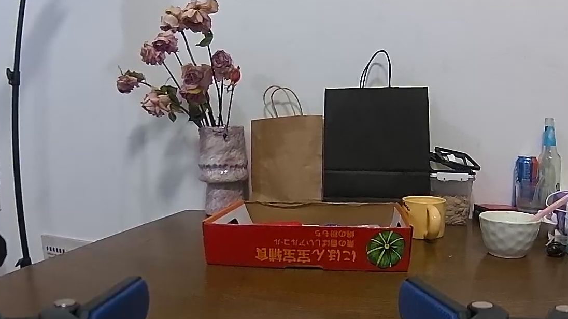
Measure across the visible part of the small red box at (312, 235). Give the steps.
Actual size ≈ 32.0 cm
Edge pixels: (203, 234), (411, 237)
Size in pixels = sqrt((411 - 203)^2 + (237 - 234)^2) = 208 px
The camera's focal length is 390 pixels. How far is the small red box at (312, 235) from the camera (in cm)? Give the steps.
Depth = focal length * actual size / size in pixels = 390 * 32.0 / 208 = 60.0 cm
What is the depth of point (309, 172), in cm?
95.6
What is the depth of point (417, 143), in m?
0.83
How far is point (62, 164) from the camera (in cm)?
131.3
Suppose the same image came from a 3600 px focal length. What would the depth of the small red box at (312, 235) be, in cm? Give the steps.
Depth = focal length * actual size / size in pixels = 3600 * 32.0 / 208 = 553.8 cm
